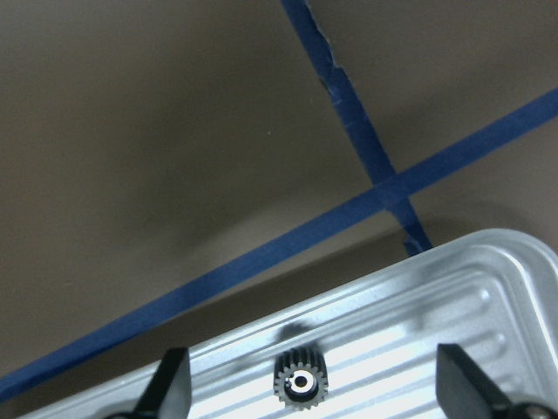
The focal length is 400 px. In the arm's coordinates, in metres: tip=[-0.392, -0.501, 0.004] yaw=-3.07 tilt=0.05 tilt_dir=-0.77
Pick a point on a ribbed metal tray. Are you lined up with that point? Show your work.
Ribbed metal tray: at (474, 289)
Spot straight below the gripper: (311, 358)
Error right in the image ≈ 0.066 m
Error up in the image ≈ 0.025 m
Image right, in the arm's axes = (cos(yaw), sin(yaw)) = (cos(-3.07), sin(-3.07)) = (-0.997, -0.072)
Image up, in the arm's axes = (-sin(yaw), cos(yaw)) = (0.072, -0.997)
Move = error right × image right + error up × image up = 0.066 × (-0.997, -0.072) + 0.025 × (0.072, -0.997) = (-0.064, -0.030) m
Target = tip + move = (-0.392, -0.501) + (-0.064, -0.030) = (-0.456, -0.531) m
Distance to move = √((-0.064)² + (-0.030)²) = 0.071 m
Lined up (within 0.02 m)? 0.071 ≥ 0.02, so no
